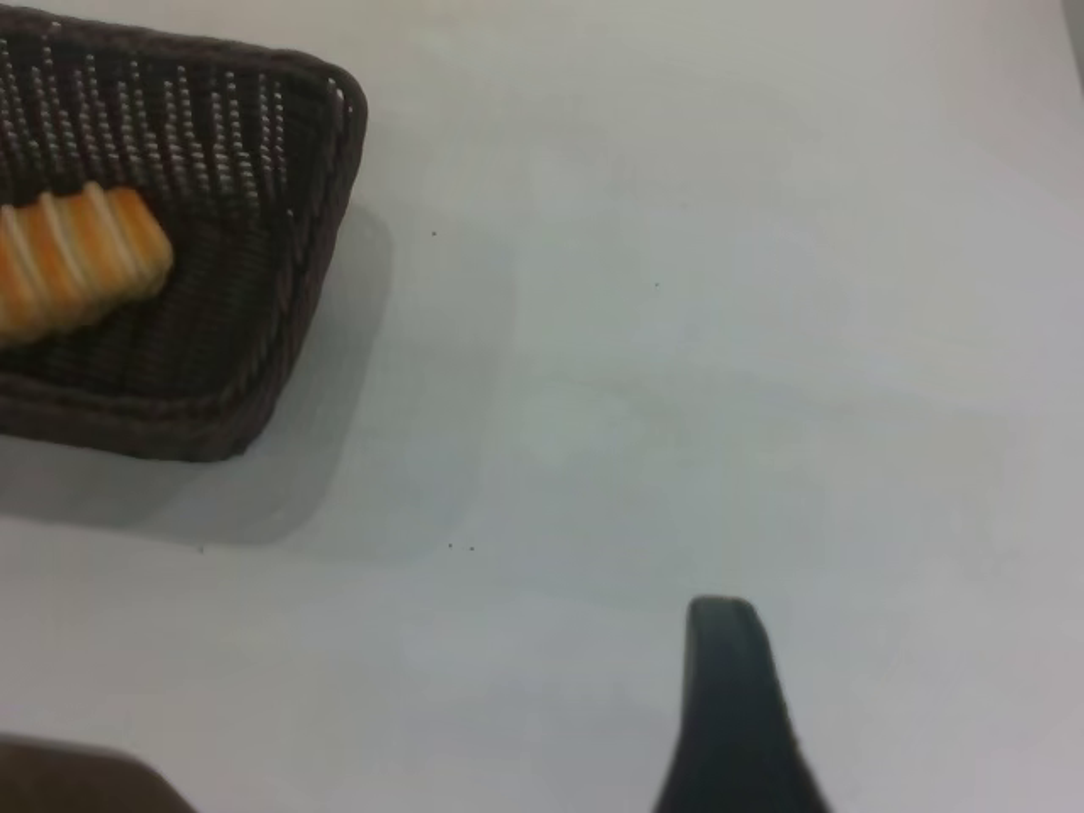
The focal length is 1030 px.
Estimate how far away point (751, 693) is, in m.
0.101
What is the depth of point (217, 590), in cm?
43.9
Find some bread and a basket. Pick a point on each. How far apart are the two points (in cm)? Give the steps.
Bread: pixel (88, 253), depth: about 46.0 cm
Basket: pixel (234, 136), depth: about 48.2 cm
Difference in the image plane: about 8.2 cm
Depth difference = 48.2 - 46.0 = 2.2 cm
Total distance = sqrt(difference in the image plane^2 + depth difference^2) = sqrt(8.2^2 + 2.2^2) = 8.5 cm
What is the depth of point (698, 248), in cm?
55.0
